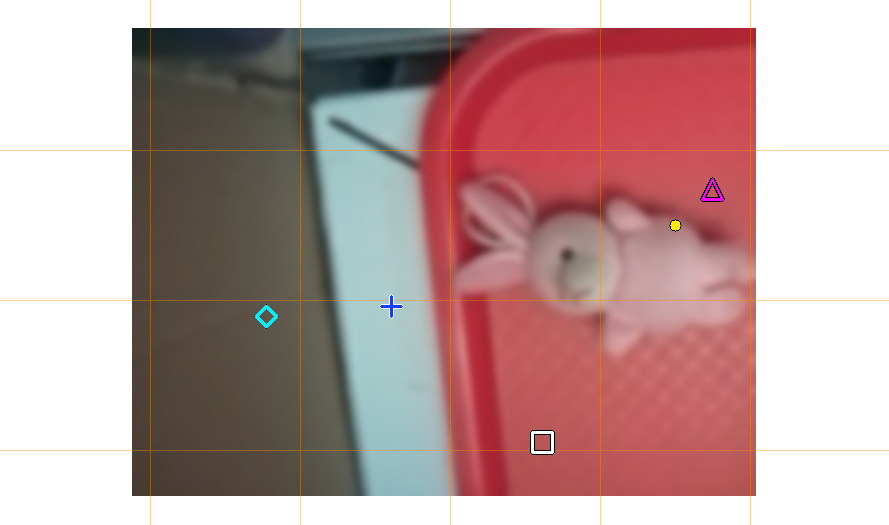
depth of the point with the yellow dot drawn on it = 0.257 m.
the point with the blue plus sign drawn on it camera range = 0.311 m.
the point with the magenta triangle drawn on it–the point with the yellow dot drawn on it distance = 0.032 m.
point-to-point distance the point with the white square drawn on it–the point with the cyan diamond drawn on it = 0.117 m.
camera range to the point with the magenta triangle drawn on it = 0.276 m.
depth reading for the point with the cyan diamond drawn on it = 0.264 m.
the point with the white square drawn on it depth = 0.300 m.
